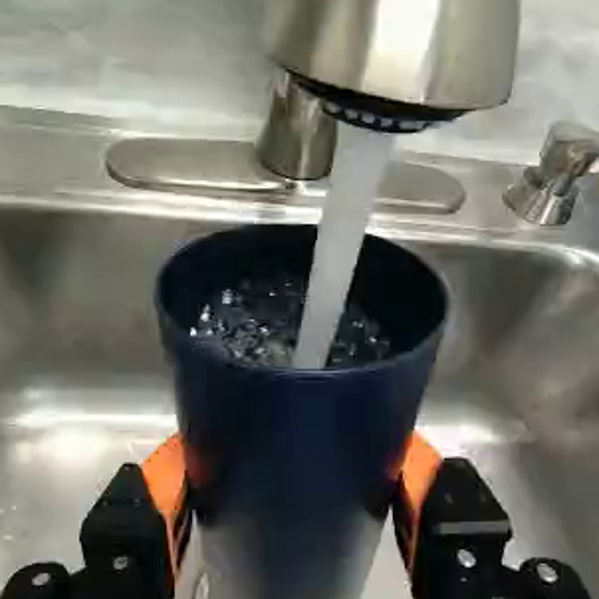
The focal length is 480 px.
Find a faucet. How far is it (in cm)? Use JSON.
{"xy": [395, 8], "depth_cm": 8.1}
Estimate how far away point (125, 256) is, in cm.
33.7
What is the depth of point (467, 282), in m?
0.365
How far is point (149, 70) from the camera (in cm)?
35.7
